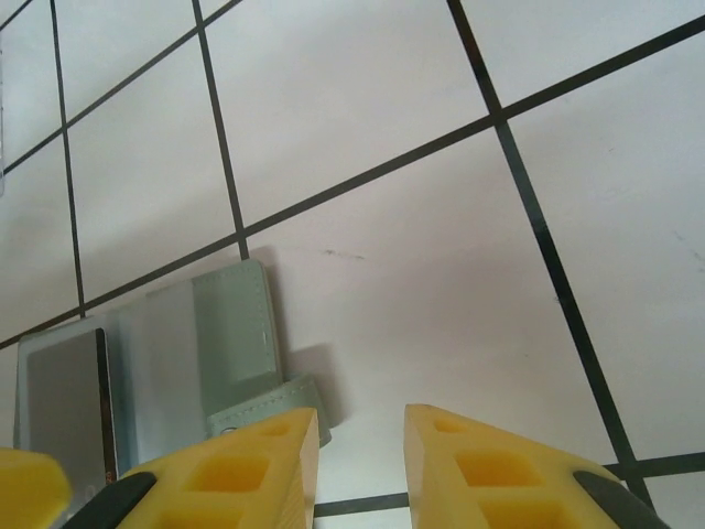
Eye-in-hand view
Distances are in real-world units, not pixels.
[INFO] the spot at [405, 30] ↔ the spot at [38, 257] distance: 21.4 centimetres
[INFO] measured depth of the spot at [525, 375]: 11.7 centimetres
[INFO] nearer item, the spot at [405, 30] vs the spot at [38, 257]: The spot at [405, 30]
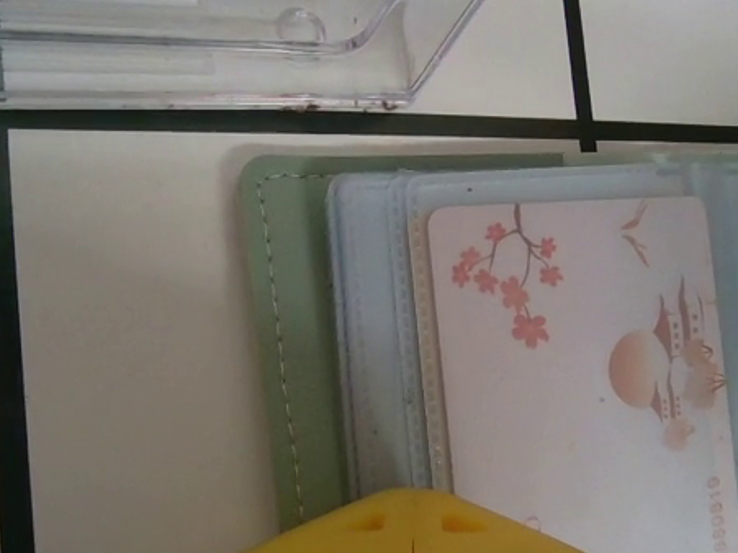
[INFO] the spot at [655, 59] ↔ the spot at [192, 504] distance: 12.1 centimetres
[INFO] measured depth of the spot at [63, 290]: 9.1 centimetres
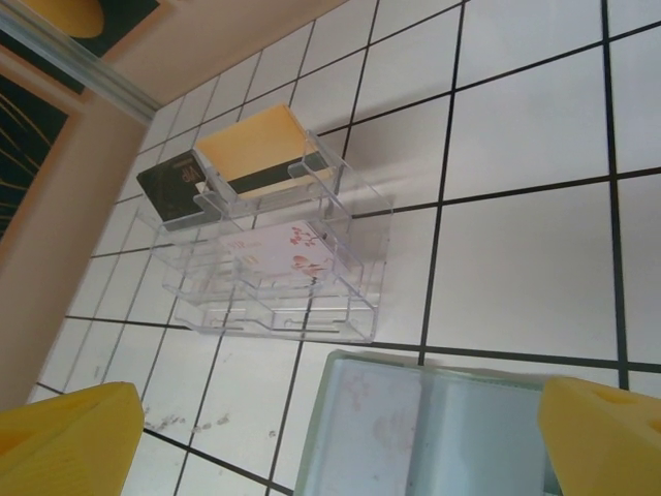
[INFO] the spot at [104, 303] ↔ the spot at [552, 219] distance: 55.2 centimetres
[INFO] measured depth of the spot at [250, 360]: 33.4 centimetres
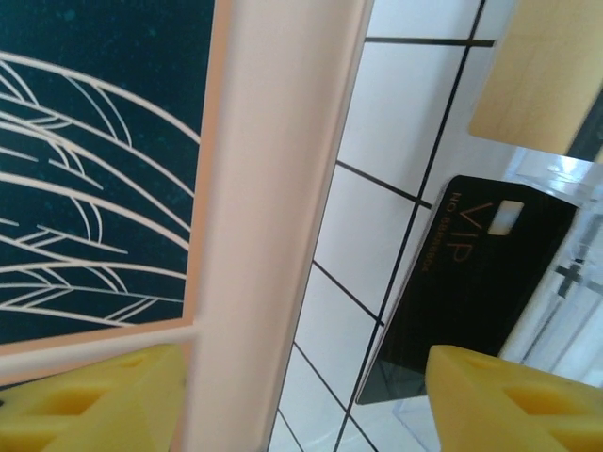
[INFO] the spot at [503, 225] ↔ the spot at [214, 377] distance: 38.3 centimetres
[INFO] measured depth of the spot at [214, 377]: 41.5 centimetres
